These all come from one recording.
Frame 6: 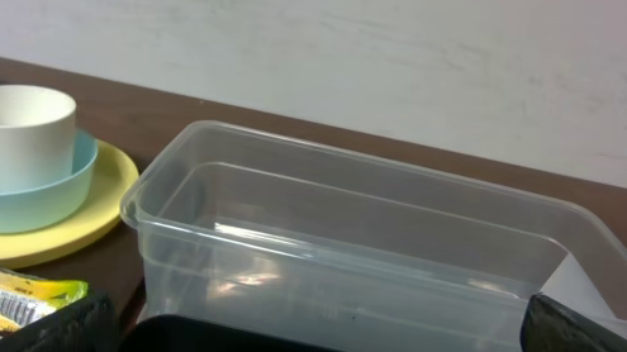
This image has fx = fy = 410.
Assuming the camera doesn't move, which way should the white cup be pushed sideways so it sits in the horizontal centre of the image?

right

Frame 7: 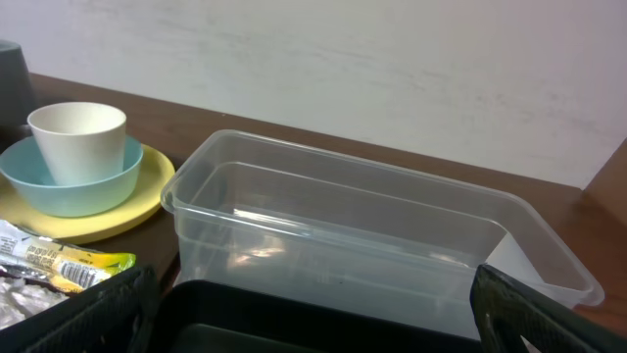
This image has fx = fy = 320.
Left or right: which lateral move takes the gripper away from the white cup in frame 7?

right

